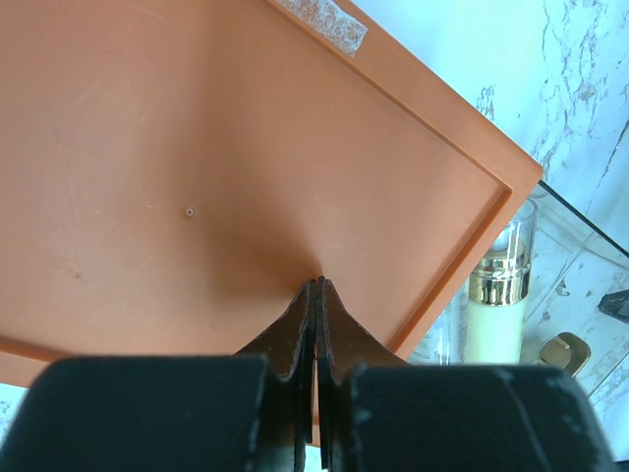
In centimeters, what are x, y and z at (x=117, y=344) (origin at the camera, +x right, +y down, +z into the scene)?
(-7.3, 3.9, 13.8)

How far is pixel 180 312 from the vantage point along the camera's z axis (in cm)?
14.0

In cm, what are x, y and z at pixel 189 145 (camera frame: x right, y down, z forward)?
(-4.0, -2.8, 11.8)

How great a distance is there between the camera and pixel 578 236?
1.256 ft

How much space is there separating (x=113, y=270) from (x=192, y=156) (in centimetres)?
4.7

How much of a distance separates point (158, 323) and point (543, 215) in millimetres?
353

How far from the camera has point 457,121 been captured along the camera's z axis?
0.134 metres

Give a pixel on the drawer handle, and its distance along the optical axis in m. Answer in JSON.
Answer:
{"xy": [557, 352], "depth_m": 0.421}

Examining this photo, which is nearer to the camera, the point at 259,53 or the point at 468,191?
the point at 259,53

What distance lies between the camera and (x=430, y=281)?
0.543ft

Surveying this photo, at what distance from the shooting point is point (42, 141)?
0.352 feet

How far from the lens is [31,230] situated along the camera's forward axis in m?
0.116

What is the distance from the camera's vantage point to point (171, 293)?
0.136m

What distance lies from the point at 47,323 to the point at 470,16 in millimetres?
306

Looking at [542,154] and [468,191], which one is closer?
[468,191]

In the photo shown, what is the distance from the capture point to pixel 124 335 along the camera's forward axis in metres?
0.138

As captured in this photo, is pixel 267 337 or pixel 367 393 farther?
pixel 267 337

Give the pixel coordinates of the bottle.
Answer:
(499, 315)

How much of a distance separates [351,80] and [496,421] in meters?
0.110
